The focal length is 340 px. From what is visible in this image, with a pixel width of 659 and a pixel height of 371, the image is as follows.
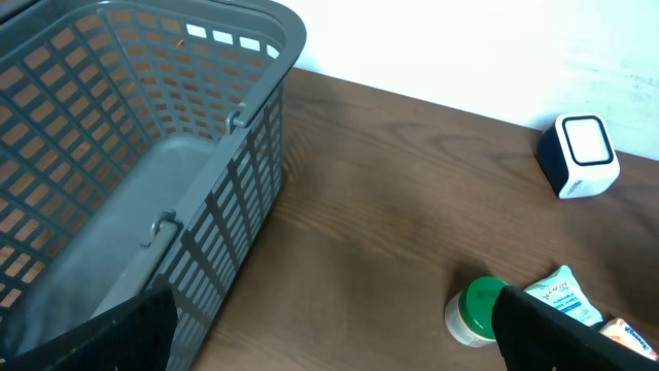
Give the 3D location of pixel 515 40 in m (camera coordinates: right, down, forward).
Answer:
(0.293, -0.233, 0.531)

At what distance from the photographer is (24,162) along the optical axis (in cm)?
36.8

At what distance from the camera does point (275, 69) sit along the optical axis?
0.28 meters

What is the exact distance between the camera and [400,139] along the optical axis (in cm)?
61.6

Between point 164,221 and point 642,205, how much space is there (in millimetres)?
715

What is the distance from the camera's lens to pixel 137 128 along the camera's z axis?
19.55 inches

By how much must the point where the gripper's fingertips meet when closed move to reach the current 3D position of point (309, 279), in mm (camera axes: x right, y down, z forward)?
(-31, 98, 374)

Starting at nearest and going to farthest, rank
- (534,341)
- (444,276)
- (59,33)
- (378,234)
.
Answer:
(534,341)
(59,33)
(444,276)
(378,234)

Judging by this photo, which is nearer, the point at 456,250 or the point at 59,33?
the point at 59,33

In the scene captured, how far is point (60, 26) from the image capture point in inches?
14.26

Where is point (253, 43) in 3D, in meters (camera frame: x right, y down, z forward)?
(-0.087, -0.157, 0.369)

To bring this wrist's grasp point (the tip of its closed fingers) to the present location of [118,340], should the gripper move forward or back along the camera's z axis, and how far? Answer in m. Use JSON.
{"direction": "back", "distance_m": 0.021}

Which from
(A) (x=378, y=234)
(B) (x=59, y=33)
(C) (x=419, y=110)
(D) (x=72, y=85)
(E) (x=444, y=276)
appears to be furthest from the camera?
(C) (x=419, y=110)

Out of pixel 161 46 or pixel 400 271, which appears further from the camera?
pixel 400 271

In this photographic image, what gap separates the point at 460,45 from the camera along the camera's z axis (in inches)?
22.34

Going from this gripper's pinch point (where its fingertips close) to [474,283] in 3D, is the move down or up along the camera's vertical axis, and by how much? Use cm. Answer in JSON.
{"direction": "down", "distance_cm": 8.0}

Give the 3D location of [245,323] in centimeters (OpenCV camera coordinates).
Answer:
(-11.3, 17.9, 43.6)

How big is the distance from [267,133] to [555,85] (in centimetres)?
51.2

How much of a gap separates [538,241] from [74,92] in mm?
666

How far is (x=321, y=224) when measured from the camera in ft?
1.70

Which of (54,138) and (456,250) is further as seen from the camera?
(456,250)

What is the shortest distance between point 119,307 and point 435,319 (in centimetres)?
44.0

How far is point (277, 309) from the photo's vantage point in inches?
17.58

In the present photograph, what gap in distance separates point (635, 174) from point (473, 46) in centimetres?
37.3

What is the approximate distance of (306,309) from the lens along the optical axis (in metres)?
0.45

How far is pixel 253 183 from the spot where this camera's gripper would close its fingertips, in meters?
0.28

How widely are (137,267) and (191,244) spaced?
0.08 metres
